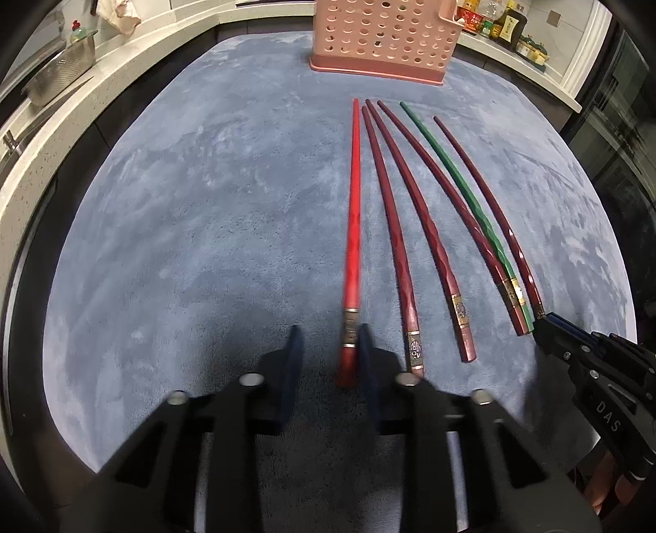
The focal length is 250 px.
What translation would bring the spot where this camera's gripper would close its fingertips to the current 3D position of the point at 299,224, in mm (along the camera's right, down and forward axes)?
(-17, -60, 18)

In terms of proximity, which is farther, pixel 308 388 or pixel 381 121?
pixel 381 121

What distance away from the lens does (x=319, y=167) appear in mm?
168

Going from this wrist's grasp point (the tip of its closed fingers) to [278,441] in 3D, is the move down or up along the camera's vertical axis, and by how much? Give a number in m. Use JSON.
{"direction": "down", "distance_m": 0.051}

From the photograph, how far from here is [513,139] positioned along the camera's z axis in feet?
0.74

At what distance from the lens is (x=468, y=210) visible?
0.17 m

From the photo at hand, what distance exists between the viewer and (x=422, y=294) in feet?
0.44

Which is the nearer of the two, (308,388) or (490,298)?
(308,388)

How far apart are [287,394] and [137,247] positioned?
0.463ft

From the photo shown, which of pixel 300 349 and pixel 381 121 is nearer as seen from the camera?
pixel 300 349

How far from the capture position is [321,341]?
12.2 centimetres

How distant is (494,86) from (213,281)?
1.819 ft

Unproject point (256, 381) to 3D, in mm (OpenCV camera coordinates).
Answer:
(-23, 37, 74)

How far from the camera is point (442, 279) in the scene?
0.455 ft

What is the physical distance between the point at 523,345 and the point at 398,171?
6.01 inches

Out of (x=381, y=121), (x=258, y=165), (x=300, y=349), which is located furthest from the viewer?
(x=381, y=121)

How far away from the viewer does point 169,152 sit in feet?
0.56

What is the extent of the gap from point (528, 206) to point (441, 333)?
0.16m

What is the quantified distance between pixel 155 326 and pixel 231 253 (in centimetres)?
6.4

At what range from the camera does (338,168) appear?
0.17 m

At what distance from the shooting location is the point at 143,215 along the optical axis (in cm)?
14.5

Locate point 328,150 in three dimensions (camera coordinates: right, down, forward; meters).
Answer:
(0.000, -0.087, 0.176)

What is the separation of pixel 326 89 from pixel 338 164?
124mm

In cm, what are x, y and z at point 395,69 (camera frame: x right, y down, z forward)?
(8.4, -24.9, 23.9)

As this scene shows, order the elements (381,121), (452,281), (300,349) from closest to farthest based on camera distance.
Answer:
(300,349)
(452,281)
(381,121)

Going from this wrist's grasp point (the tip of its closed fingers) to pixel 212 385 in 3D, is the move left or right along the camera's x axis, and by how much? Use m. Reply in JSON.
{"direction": "left", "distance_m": 0.059}

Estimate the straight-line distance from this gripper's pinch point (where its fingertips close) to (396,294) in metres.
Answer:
0.04
